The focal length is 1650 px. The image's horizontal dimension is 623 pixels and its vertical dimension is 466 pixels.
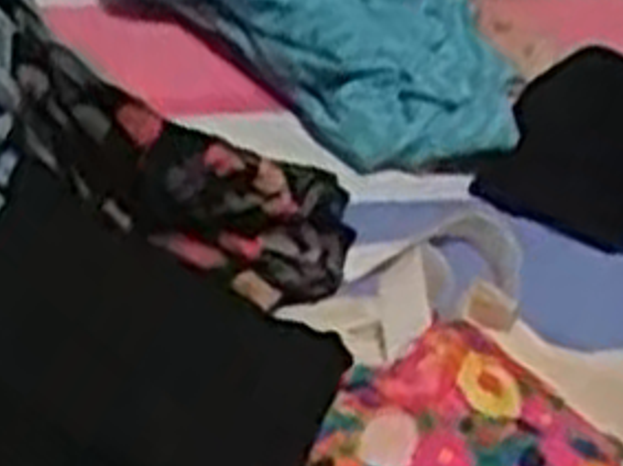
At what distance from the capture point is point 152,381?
0.738m

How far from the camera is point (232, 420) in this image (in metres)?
0.725

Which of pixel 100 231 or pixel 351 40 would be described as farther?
pixel 351 40

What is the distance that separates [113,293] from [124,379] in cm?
4.0

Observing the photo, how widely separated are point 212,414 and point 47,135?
150 mm

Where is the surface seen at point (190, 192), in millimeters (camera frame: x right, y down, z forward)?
(-56, -19, 764)

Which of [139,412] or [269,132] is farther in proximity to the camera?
[269,132]

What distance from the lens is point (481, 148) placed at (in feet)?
2.823

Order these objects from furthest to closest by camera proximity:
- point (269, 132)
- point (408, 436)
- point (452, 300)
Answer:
point (269, 132) → point (452, 300) → point (408, 436)

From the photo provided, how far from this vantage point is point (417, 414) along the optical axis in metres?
0.709

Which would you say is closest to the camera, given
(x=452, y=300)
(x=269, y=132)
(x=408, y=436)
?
(x=408, y=436)

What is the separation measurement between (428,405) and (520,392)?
1.71 inches

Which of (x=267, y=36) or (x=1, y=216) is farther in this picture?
(x=267, y=36)

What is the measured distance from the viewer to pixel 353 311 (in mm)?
779

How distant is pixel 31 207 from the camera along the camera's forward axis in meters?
0.755

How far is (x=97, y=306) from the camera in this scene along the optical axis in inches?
29.53

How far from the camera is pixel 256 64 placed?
88.7cm

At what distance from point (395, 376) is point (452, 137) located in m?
0.184

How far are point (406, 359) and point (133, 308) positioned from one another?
12.6cm

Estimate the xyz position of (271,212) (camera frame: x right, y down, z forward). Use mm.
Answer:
(-19, -10, 770)

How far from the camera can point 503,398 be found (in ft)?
2.372

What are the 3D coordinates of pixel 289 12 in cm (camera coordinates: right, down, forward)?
(-1.2, -11.7, 87.5)

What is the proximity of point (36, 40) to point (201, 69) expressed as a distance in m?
0.173
